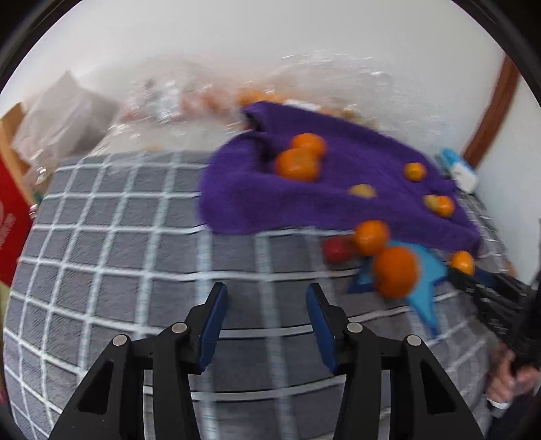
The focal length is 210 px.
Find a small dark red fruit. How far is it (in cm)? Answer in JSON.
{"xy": [338, 249], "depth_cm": 14.6}
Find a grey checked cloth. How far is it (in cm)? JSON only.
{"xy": [119, 254], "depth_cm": 12.6}
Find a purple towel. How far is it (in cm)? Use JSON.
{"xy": [243, 196], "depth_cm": 14.0}
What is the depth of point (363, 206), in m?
0.155
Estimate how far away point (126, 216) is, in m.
0.146
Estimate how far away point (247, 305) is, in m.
0.124
